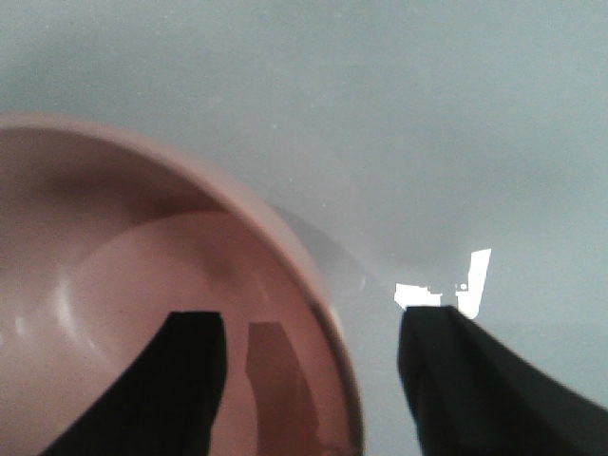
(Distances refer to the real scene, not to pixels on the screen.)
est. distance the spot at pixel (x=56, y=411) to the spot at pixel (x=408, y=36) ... 6.3 in
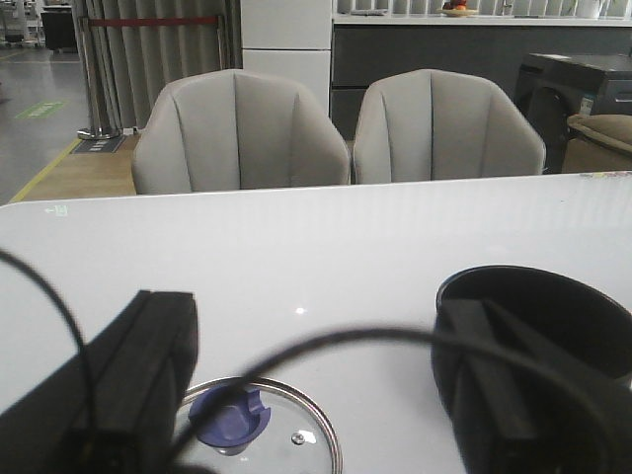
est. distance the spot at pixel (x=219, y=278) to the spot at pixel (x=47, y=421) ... 21.7 in
